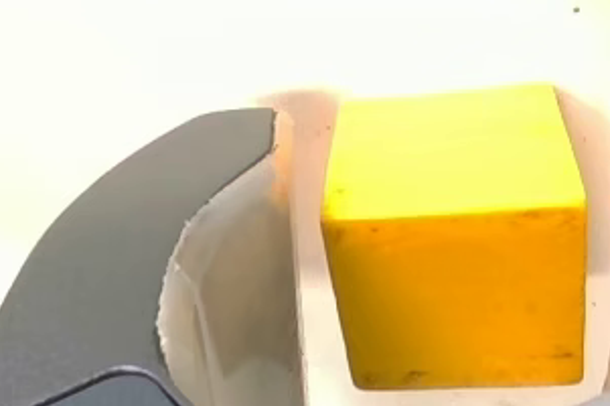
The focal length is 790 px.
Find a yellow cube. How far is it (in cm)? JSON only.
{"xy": [459, 271], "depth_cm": 11.8}
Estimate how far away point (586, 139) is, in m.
0.153
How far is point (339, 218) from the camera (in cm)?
11.8
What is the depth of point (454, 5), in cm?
14.3
